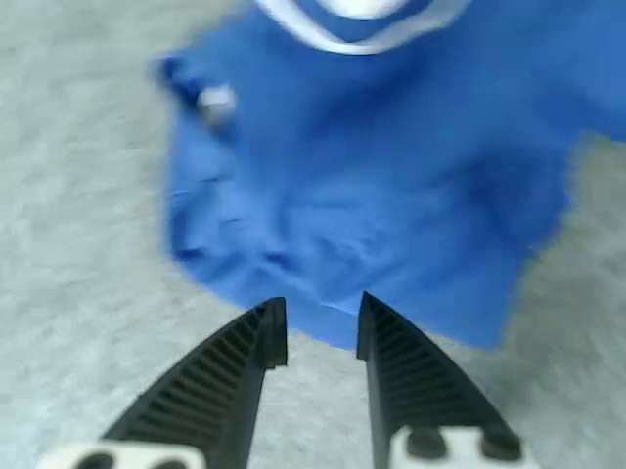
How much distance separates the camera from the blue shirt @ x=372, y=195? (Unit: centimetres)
22.4 centimetres
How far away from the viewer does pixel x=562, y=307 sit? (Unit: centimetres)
22.7 centimetres
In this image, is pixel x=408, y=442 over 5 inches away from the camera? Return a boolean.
false
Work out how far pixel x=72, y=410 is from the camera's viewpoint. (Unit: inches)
10.5 inches
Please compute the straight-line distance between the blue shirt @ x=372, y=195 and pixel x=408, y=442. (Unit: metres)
0.159 metres
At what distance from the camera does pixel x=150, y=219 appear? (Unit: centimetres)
23.7 centimetres
